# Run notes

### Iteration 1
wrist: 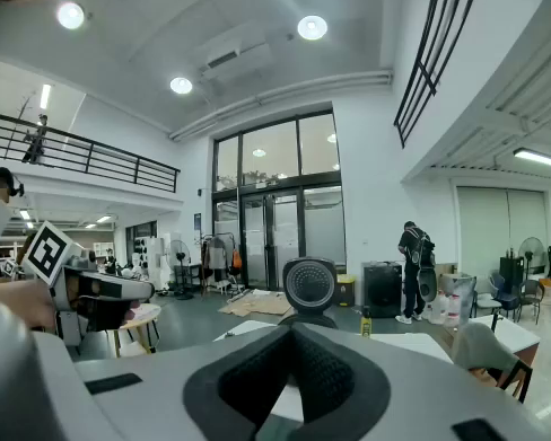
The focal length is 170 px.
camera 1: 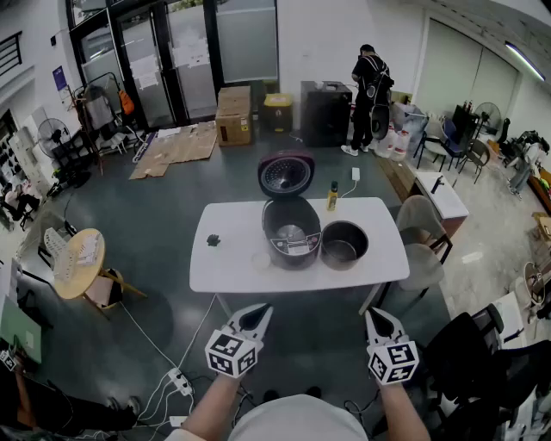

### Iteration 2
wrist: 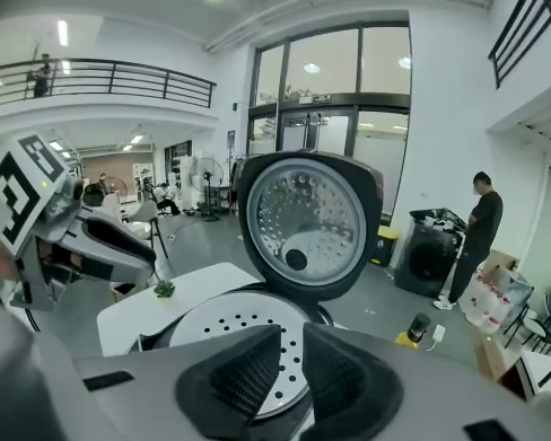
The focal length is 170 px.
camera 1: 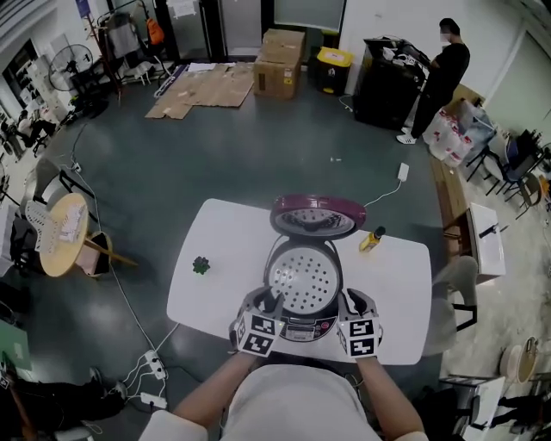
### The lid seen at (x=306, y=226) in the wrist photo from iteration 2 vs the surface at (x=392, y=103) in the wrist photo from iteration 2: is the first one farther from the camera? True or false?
false

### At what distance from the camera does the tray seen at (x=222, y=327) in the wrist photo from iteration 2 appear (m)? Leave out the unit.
0.29

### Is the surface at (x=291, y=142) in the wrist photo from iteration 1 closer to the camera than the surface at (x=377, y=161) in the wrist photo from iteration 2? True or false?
false

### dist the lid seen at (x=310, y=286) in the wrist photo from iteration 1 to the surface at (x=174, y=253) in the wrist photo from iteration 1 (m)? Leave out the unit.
4.32

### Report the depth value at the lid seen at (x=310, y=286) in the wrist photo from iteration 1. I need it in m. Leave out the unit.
0.76

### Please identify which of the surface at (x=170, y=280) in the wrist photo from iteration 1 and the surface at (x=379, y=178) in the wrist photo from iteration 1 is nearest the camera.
surface at (x=379, y=178) in the wrist photo from iteration 1

